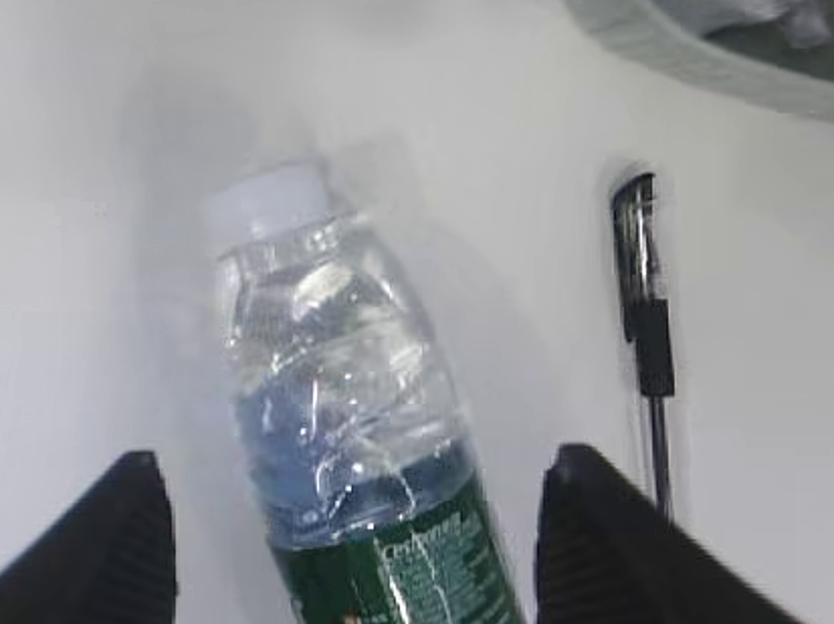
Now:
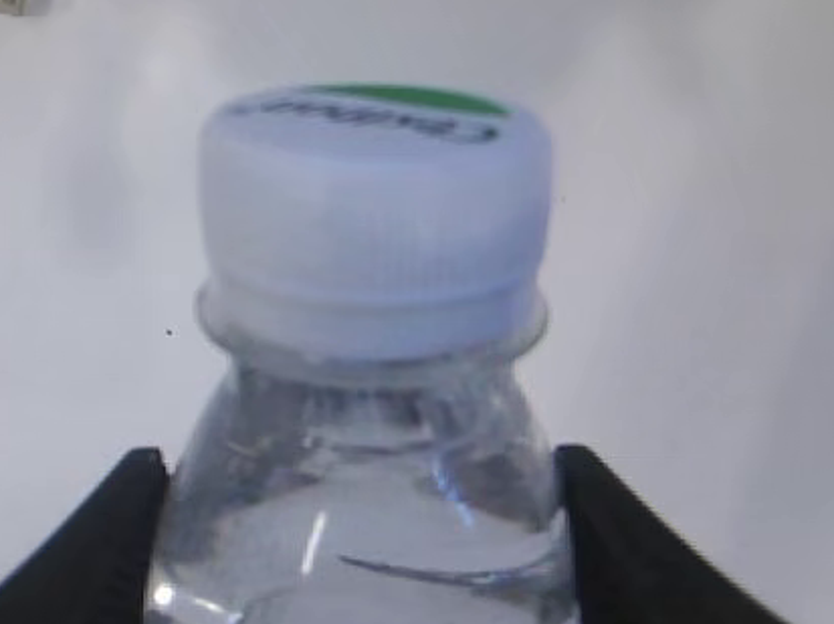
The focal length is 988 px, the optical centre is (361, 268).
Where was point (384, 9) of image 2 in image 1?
[155, 340]
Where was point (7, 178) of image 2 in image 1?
out of view
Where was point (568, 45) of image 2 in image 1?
hidden
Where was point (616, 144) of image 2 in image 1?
hidden
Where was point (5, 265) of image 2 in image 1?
out of view
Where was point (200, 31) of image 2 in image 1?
out of view
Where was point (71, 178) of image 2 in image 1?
out of view
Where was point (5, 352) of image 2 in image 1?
out of view
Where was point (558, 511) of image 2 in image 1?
on the gripper
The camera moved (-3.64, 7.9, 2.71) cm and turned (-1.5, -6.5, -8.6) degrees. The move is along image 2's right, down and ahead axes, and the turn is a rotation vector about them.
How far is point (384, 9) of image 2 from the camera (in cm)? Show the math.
Same point in image 1: (155, 340)
Lens distortion: small
Without the rotation = (155, 340) rotated by (1.5, 6.5, 8.6) degrees = (263, 290)
Parallax in y = 290 - 9 = 281 px
Pixels from centre = 290 - 268 = 22 px
Depth = (focal length · move down - pixels from centre · move ahead) / parallax = (988 · 7.9 - 22 · 2.71) / 281 = (7805.2 - 59.62) / 281 = 7745.58 / 281 = 27.6 cm
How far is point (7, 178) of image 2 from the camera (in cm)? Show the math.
Same point in image 1: out of view, so can't triangulate
Depth ≈ 29.0 cm
